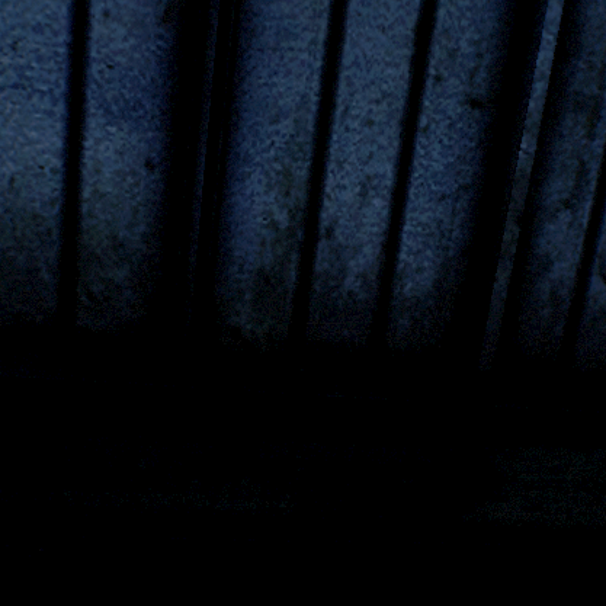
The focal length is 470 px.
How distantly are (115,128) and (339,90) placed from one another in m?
0.97

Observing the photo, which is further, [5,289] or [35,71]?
[5,289]

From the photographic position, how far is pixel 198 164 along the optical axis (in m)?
1.86

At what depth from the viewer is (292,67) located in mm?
1893

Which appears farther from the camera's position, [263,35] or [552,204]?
[552,204]

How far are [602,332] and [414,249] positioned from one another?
1117 millimetres

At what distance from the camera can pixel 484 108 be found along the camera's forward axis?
6.65ft

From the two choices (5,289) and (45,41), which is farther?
(5,289)

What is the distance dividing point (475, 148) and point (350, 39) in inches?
29.7

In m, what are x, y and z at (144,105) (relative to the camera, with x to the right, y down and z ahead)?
(-0.66, -0.84, 1.88)

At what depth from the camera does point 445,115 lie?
2018 mm

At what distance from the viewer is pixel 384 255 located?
217 centimetres

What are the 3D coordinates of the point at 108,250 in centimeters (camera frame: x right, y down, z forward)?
(-85, -24, 204)

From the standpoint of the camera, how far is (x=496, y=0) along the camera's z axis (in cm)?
190

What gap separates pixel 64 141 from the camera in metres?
1.89

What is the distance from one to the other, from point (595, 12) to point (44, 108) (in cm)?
246

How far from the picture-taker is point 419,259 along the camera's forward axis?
2.20 metres

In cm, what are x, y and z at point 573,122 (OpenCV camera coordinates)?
(128, -86, 209)

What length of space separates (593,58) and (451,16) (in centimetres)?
72

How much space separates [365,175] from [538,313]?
44.7 inches

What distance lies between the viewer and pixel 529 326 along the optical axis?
2359 mm
